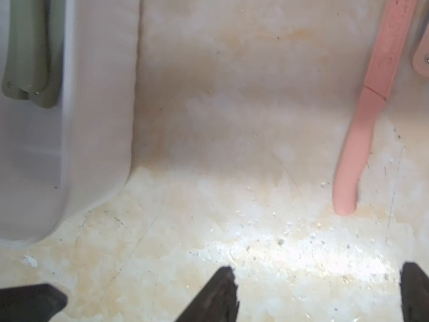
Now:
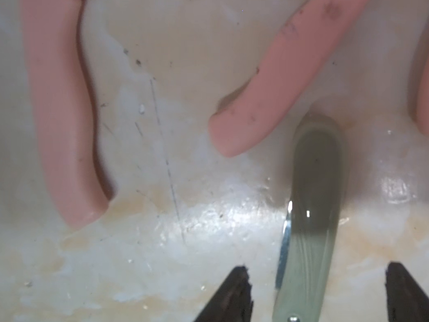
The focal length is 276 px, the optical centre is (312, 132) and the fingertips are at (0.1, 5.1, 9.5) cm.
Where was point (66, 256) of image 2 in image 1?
[310, 232]
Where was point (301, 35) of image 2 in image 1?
out of view
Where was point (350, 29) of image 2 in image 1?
out of view
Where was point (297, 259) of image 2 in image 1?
out of view
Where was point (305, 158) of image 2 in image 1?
out of view
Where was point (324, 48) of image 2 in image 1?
out of view
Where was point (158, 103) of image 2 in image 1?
[401, 160]
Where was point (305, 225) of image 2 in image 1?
out of view
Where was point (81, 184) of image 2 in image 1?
[350, 194]
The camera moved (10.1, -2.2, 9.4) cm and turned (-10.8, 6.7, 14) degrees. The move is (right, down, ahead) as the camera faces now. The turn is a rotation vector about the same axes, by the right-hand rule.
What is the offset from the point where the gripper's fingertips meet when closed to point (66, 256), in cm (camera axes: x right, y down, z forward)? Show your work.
In image 1: (310, 232)
Lens distortion: small
Without the rotation = (310, 232) rotated by (10.8, -6.7, -14) degrees = (296, 178)
Parallax in x = 296 - 66 = 230 px
Pixels from centre = 296 - 312 = -16 px
Depth = (focal length * move right - pixels from centre * move ahead) / parallax = (276 * 10.1 - (-16) * 9.4) / 230 = (2787.6 - (-150.4)) / 230 = 2938 / 230 = 12.8 cm
Right of the camera: about -11.5 cm
Down from the camera: about 5.4 cm
Offset = (right, down, depth) - fingertips = (-11.5, 5.4, 12.8) - (0.1, 5.1, 9.5) = (-11.6, 0.3, 3.3) cm
Between the fingers? no
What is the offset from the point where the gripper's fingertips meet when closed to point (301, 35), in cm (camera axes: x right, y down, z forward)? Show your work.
In image 1: out of view, so can't triangulate
Estimated depth: about 9.8 cm
Right of the camera: about -0.4 cm
Down from the camera: about -3.2 cm
Offset = (right, down, depth) - fingertips = (-0.4, -3.2, 9.8) - (0.1, 5.1, 9.5) = (-0.5, -8.3, 0.3) cm
Between the fingers? no
